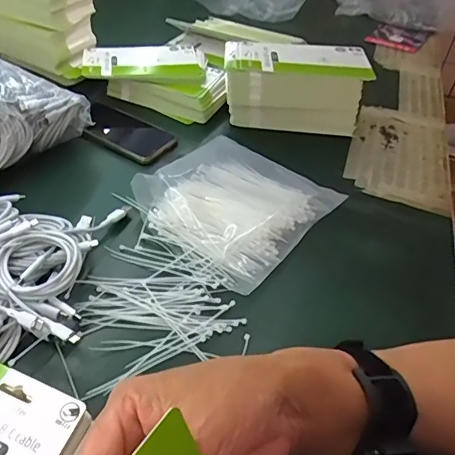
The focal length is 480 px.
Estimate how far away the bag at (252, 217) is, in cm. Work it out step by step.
Opposite edges: (135, 174), (259, 285)
True span ≈ 20.1 cm
Apparent span = √((259 - 135)² + (285 - 174)²) = 166 px
Depth = focal length × true span / apparent span = 480 × 20.1 / 166 = 58.1 cm
